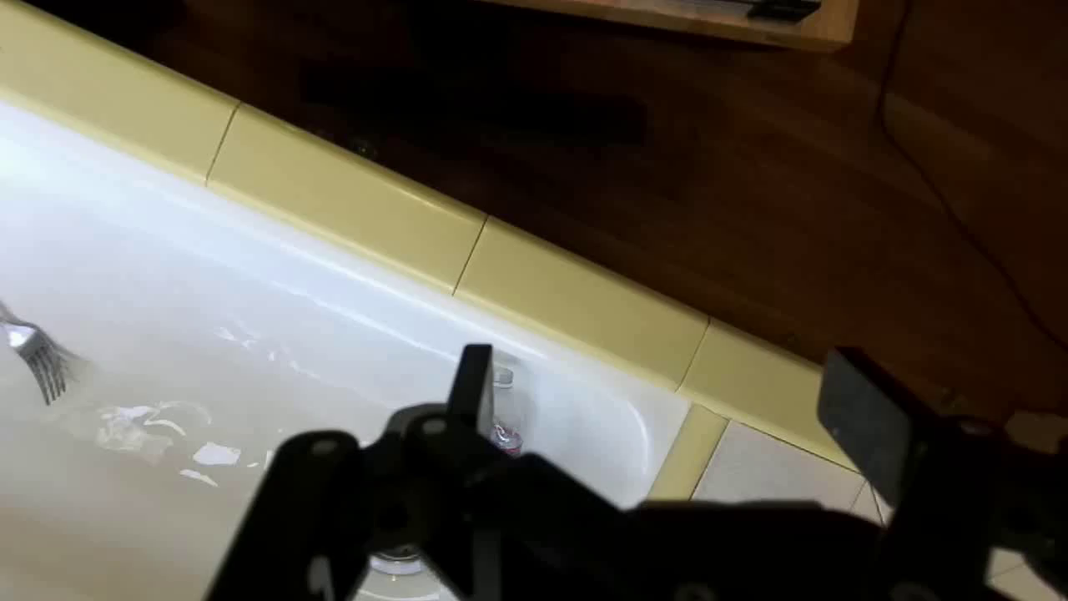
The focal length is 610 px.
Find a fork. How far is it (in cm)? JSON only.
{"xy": [31, 343], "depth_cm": 55.5}
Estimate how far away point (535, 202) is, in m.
1.389
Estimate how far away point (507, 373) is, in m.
0.571
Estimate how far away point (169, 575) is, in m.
0.605
